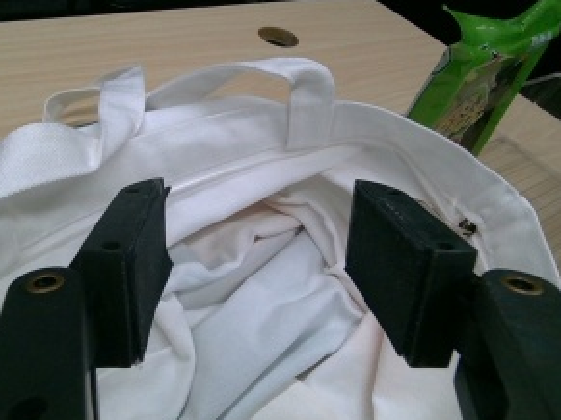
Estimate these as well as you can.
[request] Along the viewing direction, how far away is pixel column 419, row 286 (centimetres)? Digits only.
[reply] 8
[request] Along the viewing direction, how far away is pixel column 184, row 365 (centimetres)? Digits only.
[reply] 19
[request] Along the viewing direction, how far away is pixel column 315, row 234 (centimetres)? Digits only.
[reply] 27
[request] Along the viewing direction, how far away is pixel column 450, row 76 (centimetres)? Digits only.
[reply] 24
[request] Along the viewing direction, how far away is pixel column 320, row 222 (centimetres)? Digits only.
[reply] 27
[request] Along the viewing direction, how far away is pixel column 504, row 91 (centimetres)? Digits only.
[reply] 30
